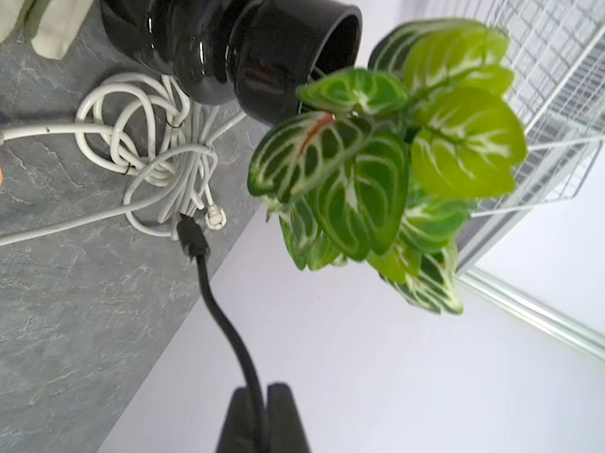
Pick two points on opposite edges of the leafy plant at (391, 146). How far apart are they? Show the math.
Real size ≈ 9.7 cm
Edges: (301, 113), (512, 190)
Size in pixels = √((512 − 301)² + (190 − 113)²) = 225 px
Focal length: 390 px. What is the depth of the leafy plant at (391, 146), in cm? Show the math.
Depth = focal length × real size ÷ size in pixels = 390 × 9.7 ÷ 225 = 16.8 cm
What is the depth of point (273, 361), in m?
0.745
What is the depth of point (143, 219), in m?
0.467
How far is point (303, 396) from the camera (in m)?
0.716
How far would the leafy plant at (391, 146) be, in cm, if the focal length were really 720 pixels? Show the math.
Depth = focal length × real size ÷ size in pixels = 720 × 9.7 ÷ 225 = 31.0 cm
